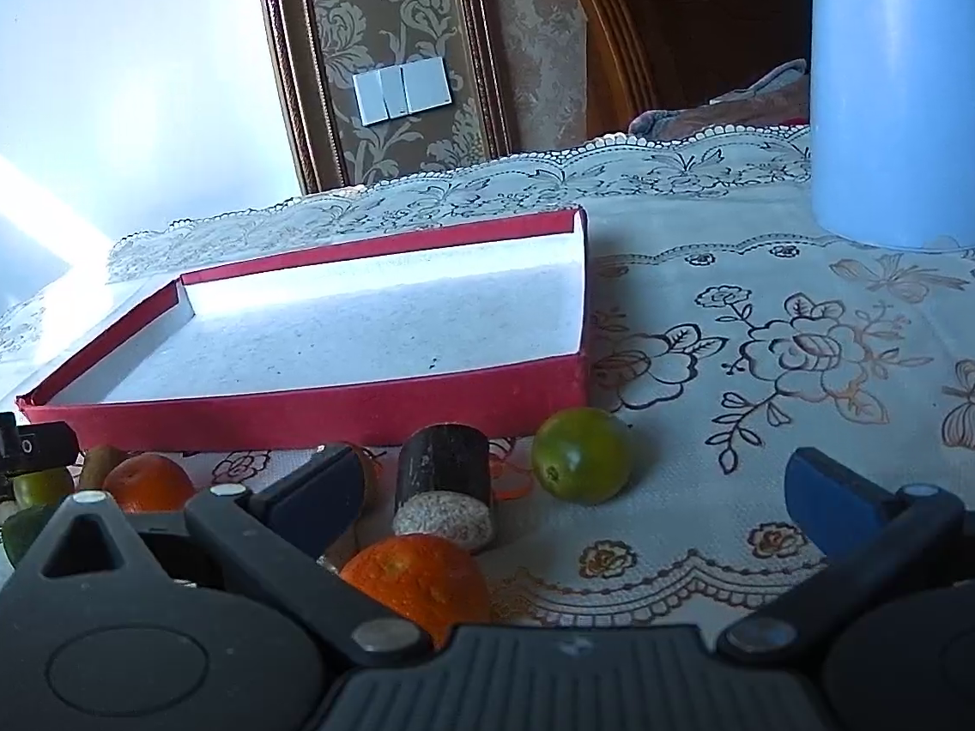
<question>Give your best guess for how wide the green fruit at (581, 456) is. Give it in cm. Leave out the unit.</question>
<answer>3.5</answer>
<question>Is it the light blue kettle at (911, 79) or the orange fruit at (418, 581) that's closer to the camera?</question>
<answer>orange fruit</answer>
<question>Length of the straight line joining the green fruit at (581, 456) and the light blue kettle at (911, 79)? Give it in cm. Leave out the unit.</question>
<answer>30.7</answer>
